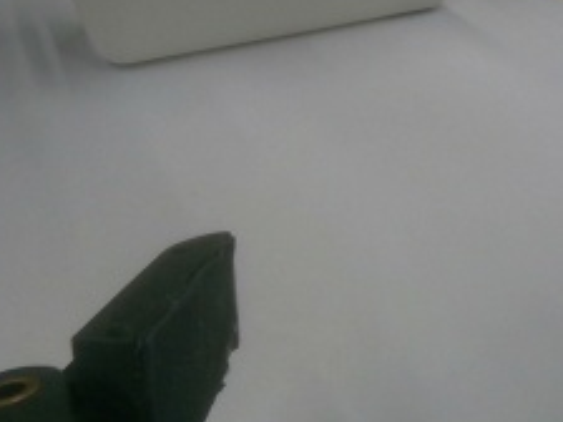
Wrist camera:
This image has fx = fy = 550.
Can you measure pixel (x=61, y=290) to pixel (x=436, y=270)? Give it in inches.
6 inches

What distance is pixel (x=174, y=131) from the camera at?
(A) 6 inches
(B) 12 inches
B

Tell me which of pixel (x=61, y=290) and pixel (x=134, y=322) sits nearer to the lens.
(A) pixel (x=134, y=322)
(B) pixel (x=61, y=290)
A

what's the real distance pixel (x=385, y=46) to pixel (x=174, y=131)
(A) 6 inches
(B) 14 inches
A

